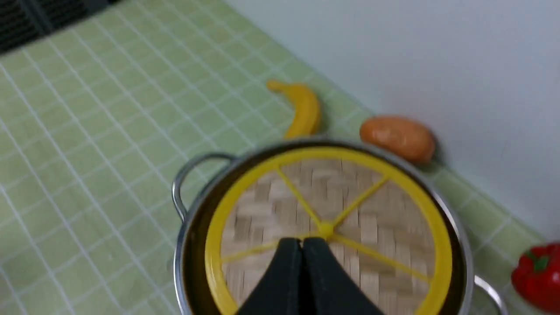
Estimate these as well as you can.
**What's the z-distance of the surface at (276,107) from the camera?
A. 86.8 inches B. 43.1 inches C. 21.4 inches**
C

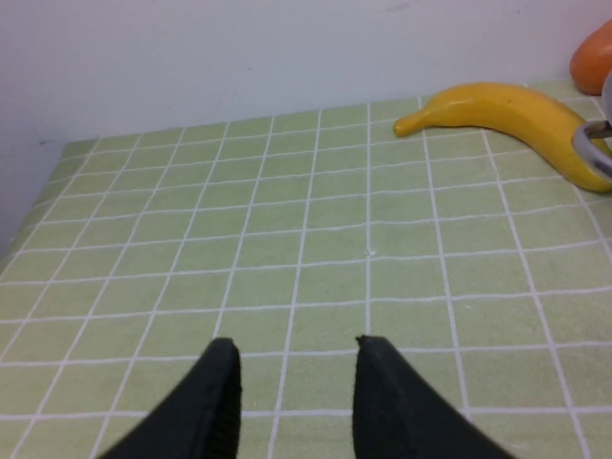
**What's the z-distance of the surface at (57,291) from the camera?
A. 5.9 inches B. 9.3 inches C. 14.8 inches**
C

